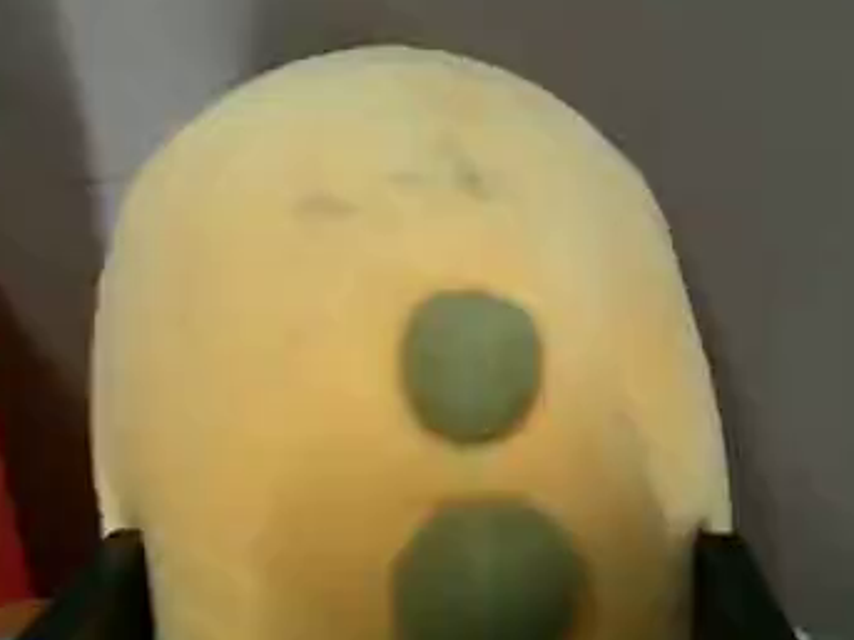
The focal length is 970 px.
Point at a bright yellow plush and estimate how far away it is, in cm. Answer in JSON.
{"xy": [409, 427], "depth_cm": 12.7}
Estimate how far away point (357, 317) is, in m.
0.129
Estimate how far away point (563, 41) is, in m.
0.211
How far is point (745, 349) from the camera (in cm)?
22.9
